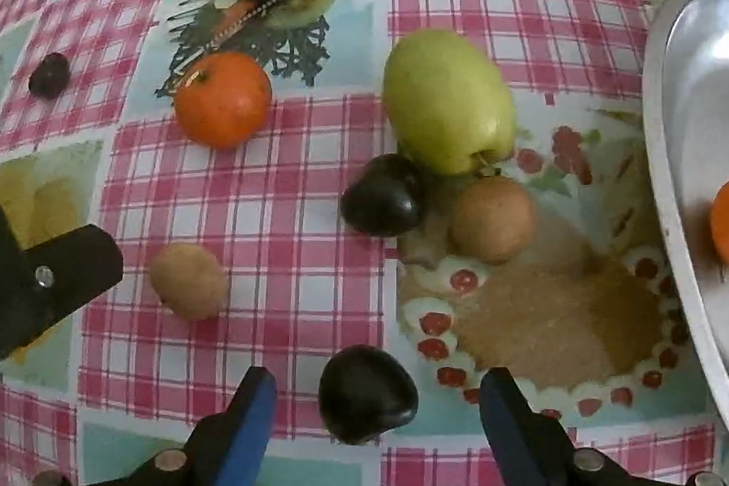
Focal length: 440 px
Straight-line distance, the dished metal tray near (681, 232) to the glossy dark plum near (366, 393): 9.9 centimeters.
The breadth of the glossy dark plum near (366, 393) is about 2.7 centimeters.
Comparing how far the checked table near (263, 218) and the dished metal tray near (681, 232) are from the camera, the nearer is the dished metal tray.
